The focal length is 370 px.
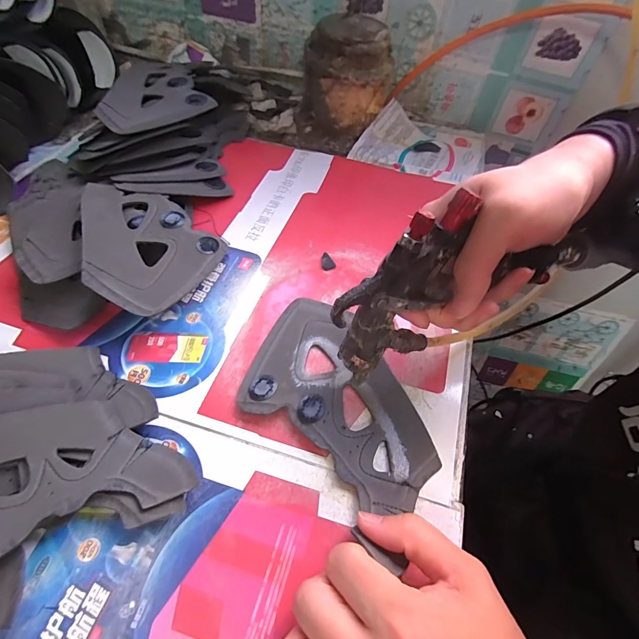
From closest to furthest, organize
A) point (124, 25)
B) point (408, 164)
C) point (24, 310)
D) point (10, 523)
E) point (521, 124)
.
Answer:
point (10, 523), point (24, 310), point (408, 164), point (521, 124), point (124, 25)

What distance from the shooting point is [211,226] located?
0.41 meters

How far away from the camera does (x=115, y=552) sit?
0.736 feet

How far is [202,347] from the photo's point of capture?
0.32m

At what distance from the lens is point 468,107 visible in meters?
0.58

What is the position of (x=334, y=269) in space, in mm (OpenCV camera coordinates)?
(15, -51, 378)

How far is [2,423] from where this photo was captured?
244mm

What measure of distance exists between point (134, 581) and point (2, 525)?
8.0 cm

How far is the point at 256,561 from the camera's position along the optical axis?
0.22 metres

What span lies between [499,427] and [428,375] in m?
0.20

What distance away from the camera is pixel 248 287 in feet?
1.18

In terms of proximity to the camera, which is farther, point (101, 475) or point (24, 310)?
point (24, 310)

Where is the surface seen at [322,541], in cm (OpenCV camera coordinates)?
(0.2, 14.1, 23.1)

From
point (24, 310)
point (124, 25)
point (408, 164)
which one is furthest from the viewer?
point (124, 25)

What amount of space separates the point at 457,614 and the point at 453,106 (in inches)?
25.12

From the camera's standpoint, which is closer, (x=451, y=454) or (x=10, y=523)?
(x=10, y=523)

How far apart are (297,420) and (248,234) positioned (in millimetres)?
223

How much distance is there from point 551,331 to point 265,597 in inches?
33.01

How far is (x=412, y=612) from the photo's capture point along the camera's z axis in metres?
0.16

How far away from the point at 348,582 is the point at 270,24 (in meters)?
0.70

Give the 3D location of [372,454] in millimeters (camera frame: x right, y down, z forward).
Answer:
(38, 96, 262)

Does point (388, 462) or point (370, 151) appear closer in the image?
point (388, 462)

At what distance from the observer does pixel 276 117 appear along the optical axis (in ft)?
1.83
